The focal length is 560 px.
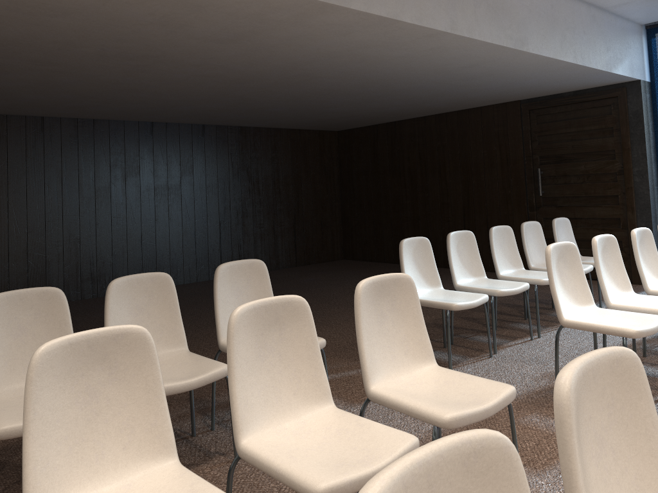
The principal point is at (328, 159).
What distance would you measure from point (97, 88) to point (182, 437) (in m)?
3.88

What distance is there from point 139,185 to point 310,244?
11.0ft

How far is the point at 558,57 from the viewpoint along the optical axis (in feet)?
17.8

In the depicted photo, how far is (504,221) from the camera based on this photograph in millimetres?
8122

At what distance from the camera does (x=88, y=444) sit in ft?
5.34

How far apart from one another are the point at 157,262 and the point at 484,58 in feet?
18.3

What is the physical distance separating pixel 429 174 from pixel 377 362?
695 cm

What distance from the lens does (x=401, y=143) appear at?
9.61 meters

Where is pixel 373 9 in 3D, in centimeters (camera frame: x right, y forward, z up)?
(30, 378, 101)

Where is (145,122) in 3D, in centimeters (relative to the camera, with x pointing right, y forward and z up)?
(-272, 834, 54)

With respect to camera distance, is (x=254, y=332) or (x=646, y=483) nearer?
(x=646, y=483)

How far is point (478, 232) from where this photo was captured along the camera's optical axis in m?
8.45

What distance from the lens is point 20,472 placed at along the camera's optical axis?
2.71 metres

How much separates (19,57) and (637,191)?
670 cm

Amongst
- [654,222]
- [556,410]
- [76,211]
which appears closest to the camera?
[556,410]

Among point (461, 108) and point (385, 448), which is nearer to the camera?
point (385, 448)

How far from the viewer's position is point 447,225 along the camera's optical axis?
888 cm

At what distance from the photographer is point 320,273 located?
903cm

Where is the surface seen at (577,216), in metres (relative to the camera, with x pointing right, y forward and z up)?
(3.25, 7.36, -0.75)

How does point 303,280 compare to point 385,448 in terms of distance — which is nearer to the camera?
point 385,448

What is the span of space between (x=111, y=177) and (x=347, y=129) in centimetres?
443

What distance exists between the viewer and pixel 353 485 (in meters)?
1.60

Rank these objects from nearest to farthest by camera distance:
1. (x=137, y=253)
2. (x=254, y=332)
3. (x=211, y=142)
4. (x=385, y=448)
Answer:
1. (x=385, y=448)
2. (x=254, y=332)
3. (x=137, y=253)
4. (x=211, y=142)
